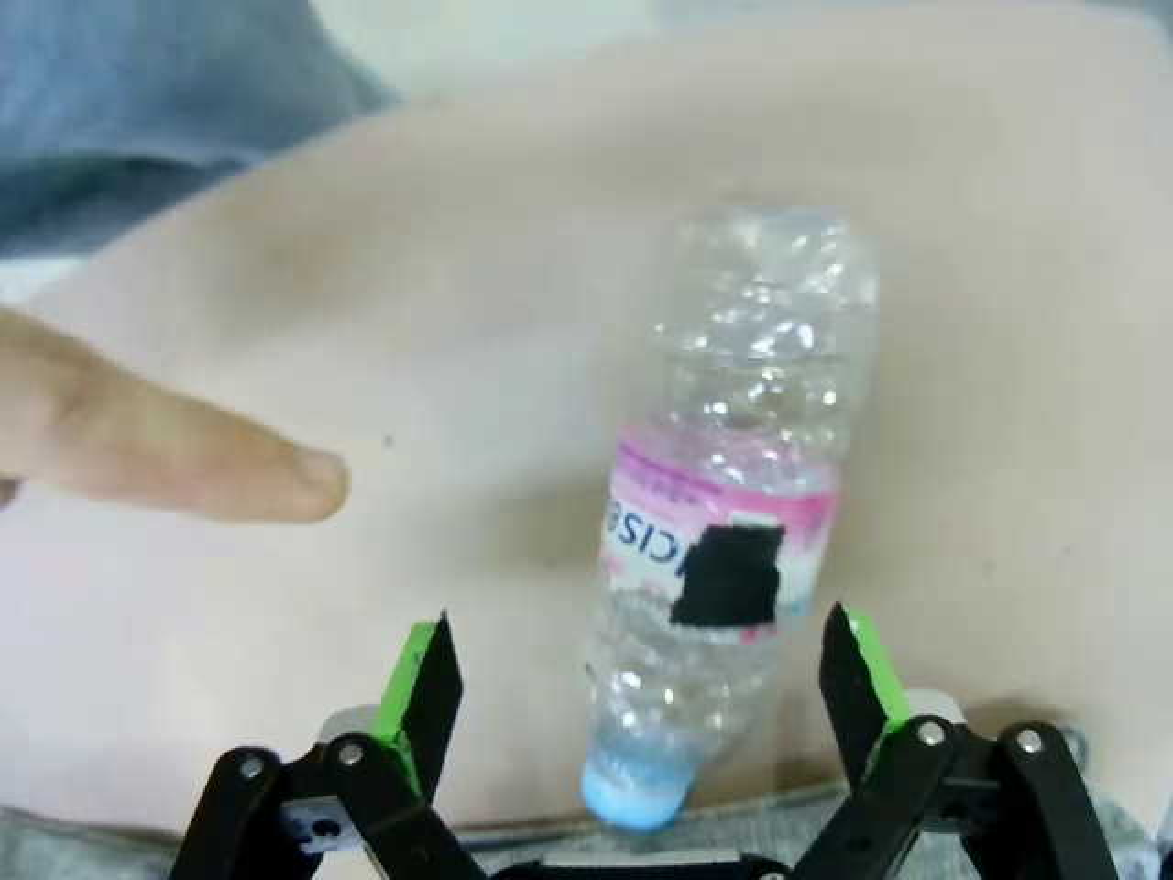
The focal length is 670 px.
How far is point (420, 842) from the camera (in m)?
0.075
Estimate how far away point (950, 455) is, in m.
0.181
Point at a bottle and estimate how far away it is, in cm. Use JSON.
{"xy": [732, 567], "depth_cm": 13.6}
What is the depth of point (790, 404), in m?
0.135
